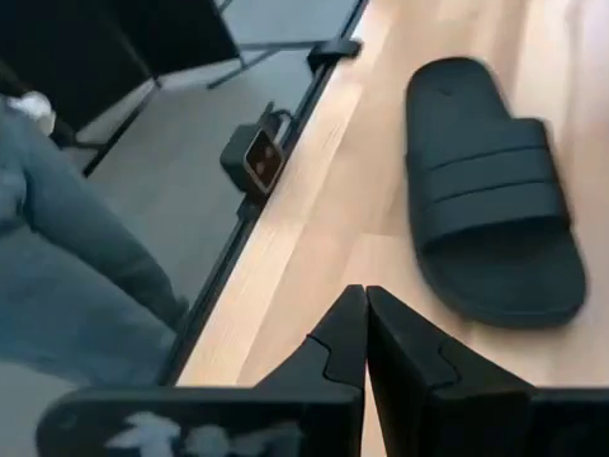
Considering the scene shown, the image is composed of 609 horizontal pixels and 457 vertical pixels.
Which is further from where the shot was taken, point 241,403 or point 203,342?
point 203,342

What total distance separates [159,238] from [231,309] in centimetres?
140.2

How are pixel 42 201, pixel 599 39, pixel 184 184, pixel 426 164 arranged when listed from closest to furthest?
1. pixel 426 164
2. pixel 599 39
3. pixel 42 201
4. pixel 184 184

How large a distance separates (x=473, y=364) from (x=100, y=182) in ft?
7.177

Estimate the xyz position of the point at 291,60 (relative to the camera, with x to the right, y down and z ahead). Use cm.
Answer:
(-6.4, -83.5, 203.6)

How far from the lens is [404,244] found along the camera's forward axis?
0.302 metres

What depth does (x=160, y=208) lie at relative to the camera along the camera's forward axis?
1.733m

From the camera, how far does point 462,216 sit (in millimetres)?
247

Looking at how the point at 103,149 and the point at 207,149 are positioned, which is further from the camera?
the point at 103,149

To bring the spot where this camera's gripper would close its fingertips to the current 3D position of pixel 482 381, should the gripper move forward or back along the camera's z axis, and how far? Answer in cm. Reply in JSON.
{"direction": "back", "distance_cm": 5.2}

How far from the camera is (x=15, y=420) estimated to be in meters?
1.325

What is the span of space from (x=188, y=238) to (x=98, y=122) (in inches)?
47.60

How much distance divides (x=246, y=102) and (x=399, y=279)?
1.815 meters

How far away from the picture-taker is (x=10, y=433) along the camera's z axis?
1307 millimetres

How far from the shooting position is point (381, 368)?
0.272ft

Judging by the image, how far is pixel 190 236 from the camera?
156.8 cm

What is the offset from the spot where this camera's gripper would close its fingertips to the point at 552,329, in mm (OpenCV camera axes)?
(132, 41, 127)

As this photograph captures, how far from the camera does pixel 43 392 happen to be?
1354 millimetres

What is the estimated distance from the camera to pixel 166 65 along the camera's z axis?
2.251m

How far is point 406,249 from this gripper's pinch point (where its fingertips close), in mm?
200

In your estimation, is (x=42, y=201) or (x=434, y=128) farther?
(x=42, y=201)

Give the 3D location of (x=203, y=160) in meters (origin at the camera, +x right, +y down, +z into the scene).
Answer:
(-0.440, -0.298, 1.817)

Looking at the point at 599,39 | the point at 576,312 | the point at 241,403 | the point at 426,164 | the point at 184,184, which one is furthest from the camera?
the point at 184,184

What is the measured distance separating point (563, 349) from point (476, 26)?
33.4 centimetres

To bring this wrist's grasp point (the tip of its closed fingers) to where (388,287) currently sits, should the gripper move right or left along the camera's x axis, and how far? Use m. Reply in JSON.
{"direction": "right", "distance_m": 0.044}

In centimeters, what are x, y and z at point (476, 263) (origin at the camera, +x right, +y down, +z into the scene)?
(10.6, 2.1, 24.6)

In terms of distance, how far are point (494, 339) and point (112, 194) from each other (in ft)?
6.383
